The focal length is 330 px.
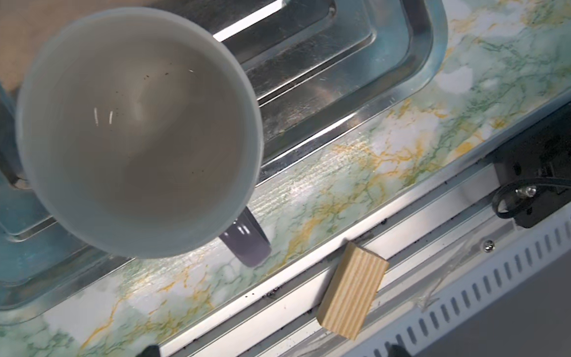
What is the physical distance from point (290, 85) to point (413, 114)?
0.310 ft

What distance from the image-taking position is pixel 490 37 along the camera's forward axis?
0.820 ft

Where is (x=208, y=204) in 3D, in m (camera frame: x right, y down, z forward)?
(-0.035, 0.011, 0.147)

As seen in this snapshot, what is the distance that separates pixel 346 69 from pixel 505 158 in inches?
5.78

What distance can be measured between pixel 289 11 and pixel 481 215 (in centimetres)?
21.3

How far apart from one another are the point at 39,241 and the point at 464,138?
0.990 ft

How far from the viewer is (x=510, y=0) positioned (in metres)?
0.248

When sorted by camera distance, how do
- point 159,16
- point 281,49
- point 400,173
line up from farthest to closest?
point 400,173 → point 281,49 → point 159,16

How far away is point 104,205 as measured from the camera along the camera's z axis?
0.134 meters

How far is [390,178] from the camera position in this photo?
25.1cm

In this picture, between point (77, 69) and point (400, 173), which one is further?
point (400, 173)

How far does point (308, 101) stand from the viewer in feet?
0.730

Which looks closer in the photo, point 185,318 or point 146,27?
point 146,27

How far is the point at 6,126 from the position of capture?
18.0 cm

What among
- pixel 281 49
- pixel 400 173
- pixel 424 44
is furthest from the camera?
pixel 400 173

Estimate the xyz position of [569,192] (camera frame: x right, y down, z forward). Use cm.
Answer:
(22.9, 1.1, 28.2)

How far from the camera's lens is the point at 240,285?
9.29 inches

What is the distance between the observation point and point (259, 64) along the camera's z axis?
0.209 meters

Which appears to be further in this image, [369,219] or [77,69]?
[369,219]

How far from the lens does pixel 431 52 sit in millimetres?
231

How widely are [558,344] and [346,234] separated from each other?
0.242 metres

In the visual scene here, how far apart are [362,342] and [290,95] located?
0.192 metres

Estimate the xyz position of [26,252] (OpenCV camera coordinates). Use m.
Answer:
(-0.160, 0.042, 0.194)
